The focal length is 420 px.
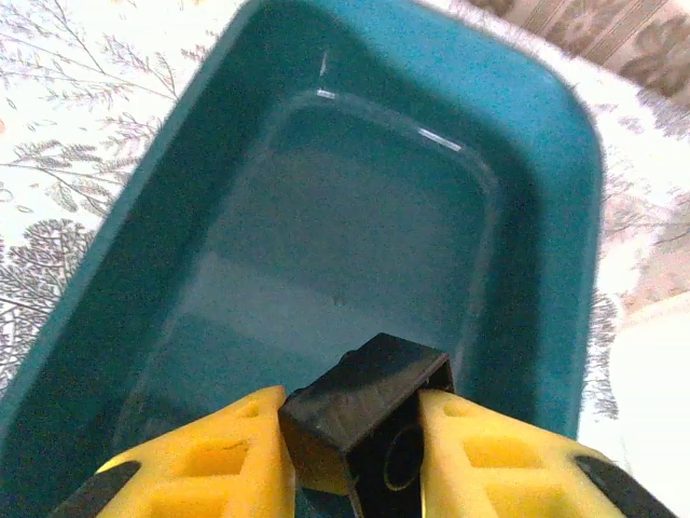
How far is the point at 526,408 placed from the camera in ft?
0.515

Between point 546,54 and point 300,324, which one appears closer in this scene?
point 300,324

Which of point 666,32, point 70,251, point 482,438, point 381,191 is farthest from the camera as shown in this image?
point 666,32

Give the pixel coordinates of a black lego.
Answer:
(367, 416)

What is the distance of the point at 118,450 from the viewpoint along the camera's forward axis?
16.1 centimetres

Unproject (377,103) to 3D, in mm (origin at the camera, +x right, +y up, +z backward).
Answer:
(16, 86, -229)

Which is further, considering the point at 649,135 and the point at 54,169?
the point at 649,135

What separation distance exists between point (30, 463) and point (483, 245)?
0.203 meters

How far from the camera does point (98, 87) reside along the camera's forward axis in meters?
0.210

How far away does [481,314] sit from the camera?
0.210 metres

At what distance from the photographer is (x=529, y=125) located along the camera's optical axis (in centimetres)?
20.3

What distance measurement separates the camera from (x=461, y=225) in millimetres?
225

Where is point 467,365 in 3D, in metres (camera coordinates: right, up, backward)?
(0.057, -0.051, -0.202)

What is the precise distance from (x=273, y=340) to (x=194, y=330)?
0.112 feet

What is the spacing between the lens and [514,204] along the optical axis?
0.222m

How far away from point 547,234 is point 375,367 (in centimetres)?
13.5

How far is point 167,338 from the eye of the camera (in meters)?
0.179

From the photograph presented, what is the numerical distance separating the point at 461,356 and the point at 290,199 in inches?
4.50
